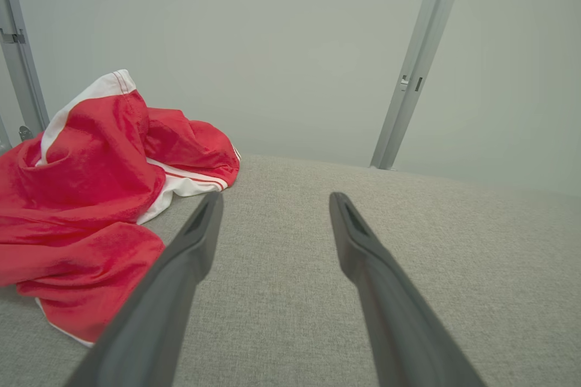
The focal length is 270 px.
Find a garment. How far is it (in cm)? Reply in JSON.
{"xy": [36, 228], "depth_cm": 22.1}
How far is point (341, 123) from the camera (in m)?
0.74
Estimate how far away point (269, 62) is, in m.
0.67
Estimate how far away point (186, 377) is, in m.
0.17
